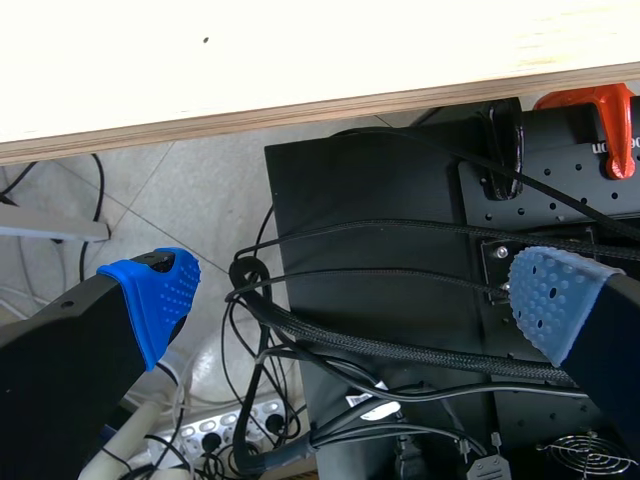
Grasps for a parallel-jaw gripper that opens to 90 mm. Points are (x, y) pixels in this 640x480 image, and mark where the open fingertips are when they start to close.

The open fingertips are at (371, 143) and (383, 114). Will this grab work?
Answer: No

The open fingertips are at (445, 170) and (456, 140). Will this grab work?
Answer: Yes

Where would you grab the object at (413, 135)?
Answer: [[426, 163], [440, 125]]

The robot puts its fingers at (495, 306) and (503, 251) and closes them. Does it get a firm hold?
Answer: No

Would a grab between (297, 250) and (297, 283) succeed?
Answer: No

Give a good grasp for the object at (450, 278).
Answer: [[380, 286], [382, 254]]

